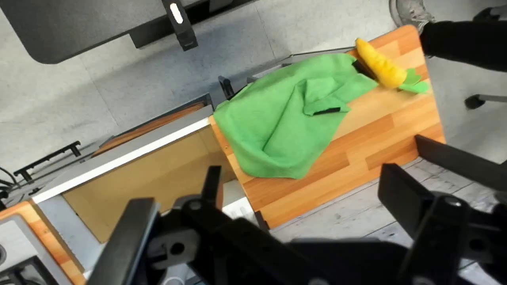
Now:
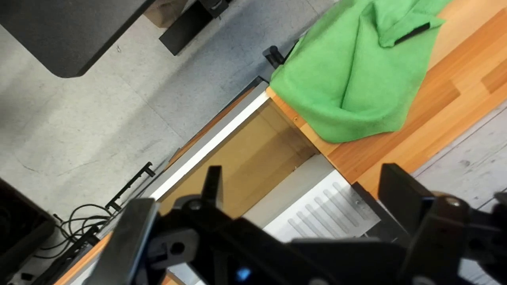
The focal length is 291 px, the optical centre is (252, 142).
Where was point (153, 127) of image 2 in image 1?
[92, 107]
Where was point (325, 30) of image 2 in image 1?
[267, 87]
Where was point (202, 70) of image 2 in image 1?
[159, 70]
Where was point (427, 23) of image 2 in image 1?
[339, 108]
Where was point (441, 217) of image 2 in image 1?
on the gripper
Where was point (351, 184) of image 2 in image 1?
[255, 212]
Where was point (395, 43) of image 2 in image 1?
[314, 114]
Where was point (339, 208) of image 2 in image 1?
hidden
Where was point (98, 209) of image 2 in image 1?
[2, 173]
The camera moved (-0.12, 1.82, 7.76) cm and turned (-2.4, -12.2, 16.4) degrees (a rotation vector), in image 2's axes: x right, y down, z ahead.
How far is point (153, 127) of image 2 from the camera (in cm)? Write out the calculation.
Same point in image 1: (92, 107)
Lens distortion: small
Corrected for the turn = (92, 107) rotated by (2.4, 12.2, -16.4) degrees = (160, 133)
Shift in x = 160 - 153 = 7 px, too small to triangulate
Depth by eye ≈ 99.3 cm
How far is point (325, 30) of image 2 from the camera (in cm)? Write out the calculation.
Same point in image 1: (267, 87)
Lens distortion: small
Corrected for the turn = (267, 87) rotated by (2.4, 12.2, -16.4) degrees = (311, 62)
Shift in y = 62 - 30 = 32 px
Pixels from centre = 62 - 142 = -80 px
Depth = (focal length × move down - pixels from centre × move ahead) / shift = (291 × 1.82 - (-80) × 7.76) / 32 = (529.62 - (-620.8)) / 32 = 1150.42 / 32 = 36.0 cm
